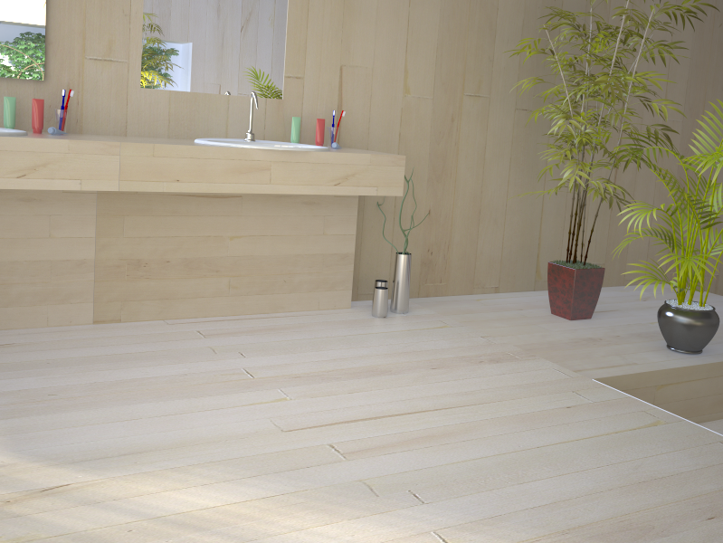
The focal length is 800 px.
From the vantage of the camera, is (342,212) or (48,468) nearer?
(48,468)

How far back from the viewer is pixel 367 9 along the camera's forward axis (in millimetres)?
3793

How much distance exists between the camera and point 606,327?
3911 mm

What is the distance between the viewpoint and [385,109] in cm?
395

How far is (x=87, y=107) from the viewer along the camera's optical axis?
328 centimetres

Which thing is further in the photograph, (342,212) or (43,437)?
(342,212)

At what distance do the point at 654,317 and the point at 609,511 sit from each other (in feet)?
7.86

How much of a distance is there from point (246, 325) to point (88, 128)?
1057 mm

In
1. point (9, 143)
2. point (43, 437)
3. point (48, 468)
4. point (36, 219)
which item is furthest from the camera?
point (36, 219)

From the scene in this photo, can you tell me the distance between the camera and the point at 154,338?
10.5 ft

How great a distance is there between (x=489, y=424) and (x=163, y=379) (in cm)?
110

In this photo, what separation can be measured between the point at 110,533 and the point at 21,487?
12.7 inches

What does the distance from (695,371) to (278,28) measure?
92.7 inches

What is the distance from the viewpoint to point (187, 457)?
216cm

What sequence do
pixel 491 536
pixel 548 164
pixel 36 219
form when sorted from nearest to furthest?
pixel 491 536, pixel 36 219, pixel 548 164

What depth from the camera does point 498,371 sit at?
10.1 feet

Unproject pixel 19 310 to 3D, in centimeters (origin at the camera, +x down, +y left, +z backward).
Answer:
(15, 135, -319)

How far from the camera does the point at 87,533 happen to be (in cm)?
176

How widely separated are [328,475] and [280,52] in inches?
85.8

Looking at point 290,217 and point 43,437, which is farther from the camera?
point 290,217

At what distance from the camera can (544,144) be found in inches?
160

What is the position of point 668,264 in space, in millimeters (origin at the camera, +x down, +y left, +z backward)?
(-45, -1991, -5177)

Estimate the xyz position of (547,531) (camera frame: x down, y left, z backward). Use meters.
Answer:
(0.60, -0.43, -1.90)
